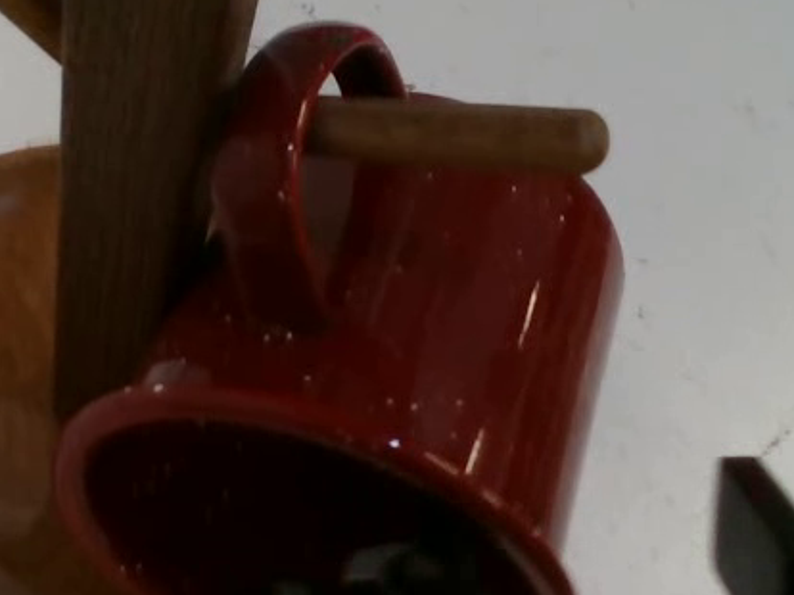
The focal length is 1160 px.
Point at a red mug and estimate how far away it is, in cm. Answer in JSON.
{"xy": [373, 375], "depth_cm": 18.7}
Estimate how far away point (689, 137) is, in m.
0.413
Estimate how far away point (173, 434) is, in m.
0.245
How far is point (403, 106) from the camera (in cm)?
18.3
